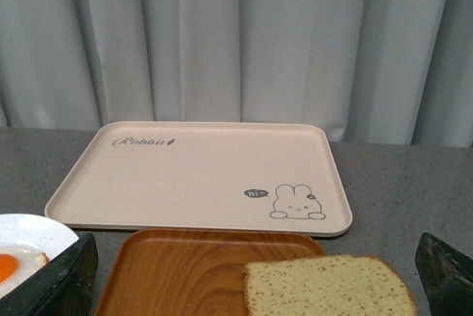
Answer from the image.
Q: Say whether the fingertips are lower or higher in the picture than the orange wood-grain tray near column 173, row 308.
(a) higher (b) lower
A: a
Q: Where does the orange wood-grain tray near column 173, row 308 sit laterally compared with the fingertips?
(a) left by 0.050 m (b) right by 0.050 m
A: a
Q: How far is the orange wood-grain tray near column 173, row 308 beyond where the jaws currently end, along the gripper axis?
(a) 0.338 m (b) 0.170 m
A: b
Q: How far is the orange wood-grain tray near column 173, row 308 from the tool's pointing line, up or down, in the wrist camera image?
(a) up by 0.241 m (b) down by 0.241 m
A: b
